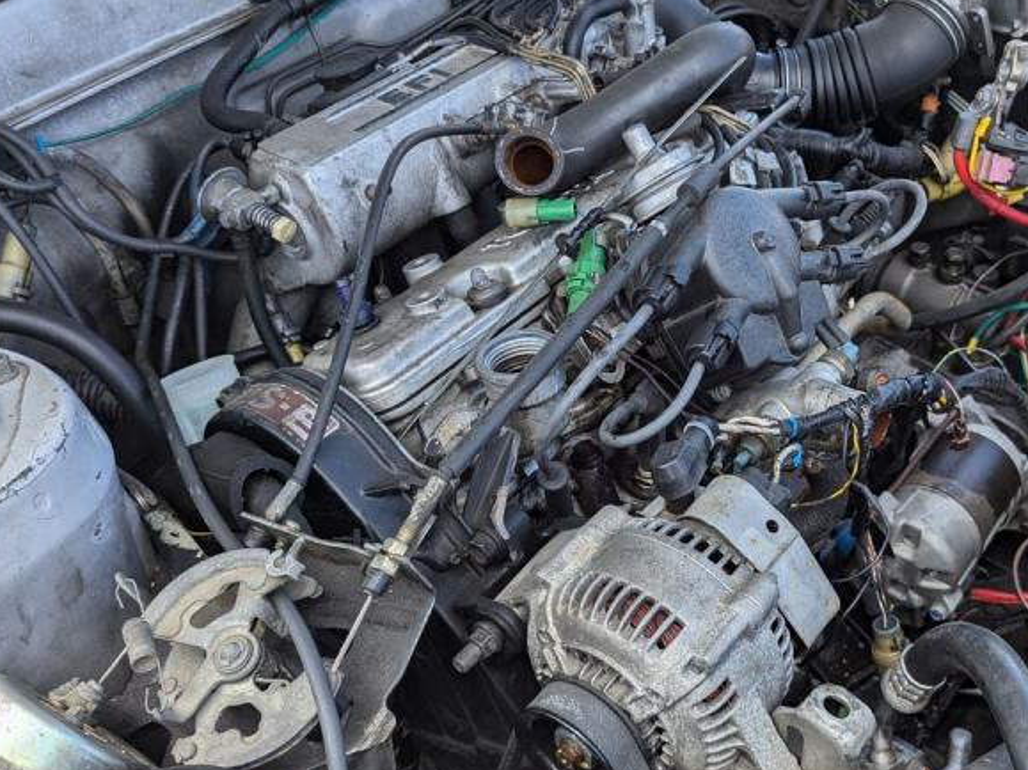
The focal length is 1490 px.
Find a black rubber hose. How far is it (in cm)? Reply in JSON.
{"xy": [352, 304], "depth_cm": 75.7}
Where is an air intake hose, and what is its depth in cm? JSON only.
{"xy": [842, 55], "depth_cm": 107.3}
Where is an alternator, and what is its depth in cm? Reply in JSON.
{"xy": [684, 632], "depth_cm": 70.9}
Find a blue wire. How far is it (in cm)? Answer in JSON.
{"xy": [192, 87], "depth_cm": 93.2}
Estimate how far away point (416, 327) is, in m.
0.815
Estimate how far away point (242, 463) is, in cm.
73.7
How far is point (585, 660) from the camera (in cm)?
72.5
